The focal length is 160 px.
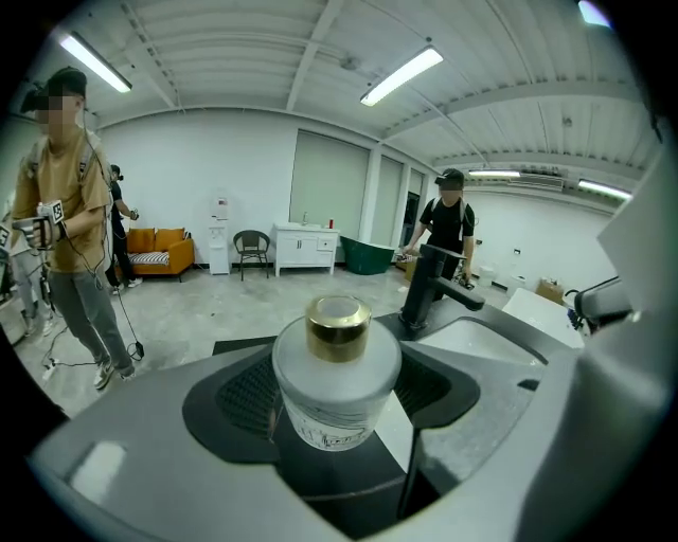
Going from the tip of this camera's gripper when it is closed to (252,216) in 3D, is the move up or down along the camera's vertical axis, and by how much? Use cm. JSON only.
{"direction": "up", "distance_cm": 92.4}

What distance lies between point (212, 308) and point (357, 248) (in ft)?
7.659

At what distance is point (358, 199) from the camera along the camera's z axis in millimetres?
3260

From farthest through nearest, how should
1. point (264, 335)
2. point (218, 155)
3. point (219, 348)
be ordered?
point (218, 155)
point (264, 335)
point (219, 348)

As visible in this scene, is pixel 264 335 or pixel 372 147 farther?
pixel 372 147

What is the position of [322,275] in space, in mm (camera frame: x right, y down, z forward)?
(-249, 122, 2718)

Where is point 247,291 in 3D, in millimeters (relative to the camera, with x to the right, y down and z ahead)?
(-1134, 292, 1859)

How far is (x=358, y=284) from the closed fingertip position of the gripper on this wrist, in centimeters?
247.8

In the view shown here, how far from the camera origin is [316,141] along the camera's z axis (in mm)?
2490

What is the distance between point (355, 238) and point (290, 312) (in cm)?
241.0

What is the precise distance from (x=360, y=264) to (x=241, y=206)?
2.308 meters

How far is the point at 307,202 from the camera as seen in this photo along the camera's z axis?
2.810 meters

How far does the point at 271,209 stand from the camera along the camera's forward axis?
99.34 inches

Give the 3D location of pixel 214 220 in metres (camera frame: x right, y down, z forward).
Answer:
(-1.747, -0.686, 1.906)

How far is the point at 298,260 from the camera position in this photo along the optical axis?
248.6 cm

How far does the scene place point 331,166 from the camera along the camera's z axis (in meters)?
2.775

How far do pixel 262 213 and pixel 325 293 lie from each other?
5.656 ft

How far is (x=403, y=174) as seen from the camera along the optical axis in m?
3.489

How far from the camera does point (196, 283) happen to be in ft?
5.852

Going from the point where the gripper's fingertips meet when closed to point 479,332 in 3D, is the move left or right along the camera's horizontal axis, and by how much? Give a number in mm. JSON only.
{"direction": "right", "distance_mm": 386}

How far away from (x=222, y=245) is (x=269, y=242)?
706mm

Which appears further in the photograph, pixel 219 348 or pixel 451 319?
pixel 451 319

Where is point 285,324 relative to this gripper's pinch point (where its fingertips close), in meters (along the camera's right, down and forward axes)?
(-0.491, 0.471, 1.304)

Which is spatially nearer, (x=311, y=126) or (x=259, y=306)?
(x=259, y=306)

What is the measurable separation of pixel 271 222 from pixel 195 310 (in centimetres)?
181.4

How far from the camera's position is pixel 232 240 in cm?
237.3

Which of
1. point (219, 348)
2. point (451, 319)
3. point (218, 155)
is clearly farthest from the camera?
point (218, 155)
